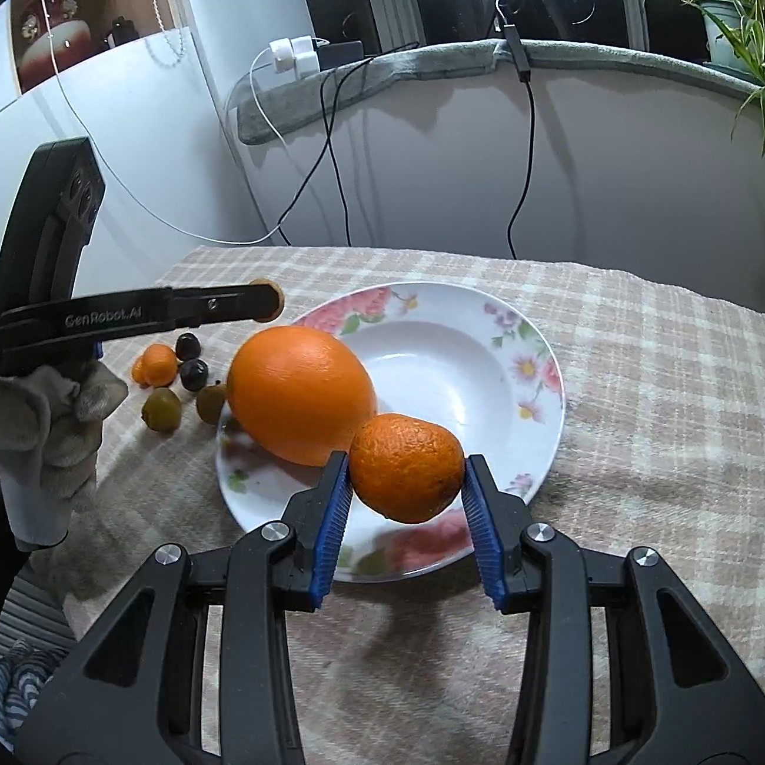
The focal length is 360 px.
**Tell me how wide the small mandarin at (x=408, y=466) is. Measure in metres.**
Best guess: 0.036 metres.

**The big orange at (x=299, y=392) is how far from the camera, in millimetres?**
146 millimetres, roughly.

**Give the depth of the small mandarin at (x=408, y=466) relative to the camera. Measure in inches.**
Maybe 4.0 inches.

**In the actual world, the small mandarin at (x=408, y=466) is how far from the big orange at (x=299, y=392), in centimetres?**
Close to 6.5 centimetres.

